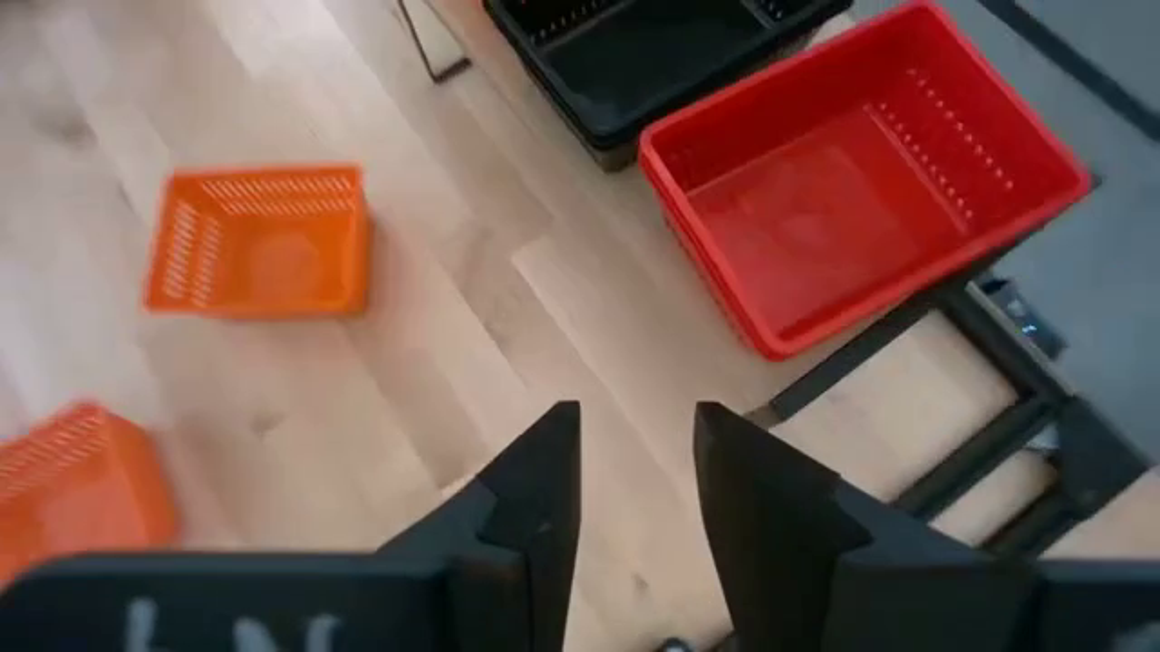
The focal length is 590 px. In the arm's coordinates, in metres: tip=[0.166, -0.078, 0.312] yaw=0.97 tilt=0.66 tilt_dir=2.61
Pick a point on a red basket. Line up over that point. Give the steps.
Red basket: at (852, 182)
Where the gripper would land: (620, 489)
Offset right in the picture ≈ 0.125 m
Offset up in the picture ≈ 0.152 m
Picture right, in the arm's axes = (cos(yaw), sin(yaw)) = (cos(0.97), sin(0.97)) = (0.565, 0.825)
Picture up, in the arm's axes = (-sin(yaw), cos(yaw)) = (-0.825, 0.565)
Move = offset right · picture right + offset up · picture up = 0.125 · (0.565, 0.825) + 0.152 · (-0.825, 0.565) = (-0.055, 0.189) m
Goal = tip + move = (0.166, -0.078) + (-0.055, 0.189) = (0.111, 0.111) m
Length of the move = √((-0.055)² + 0.189²) = 0.197 m
Already lined up (within 0.02 m)? 0.197 ≥ 0.02, so no
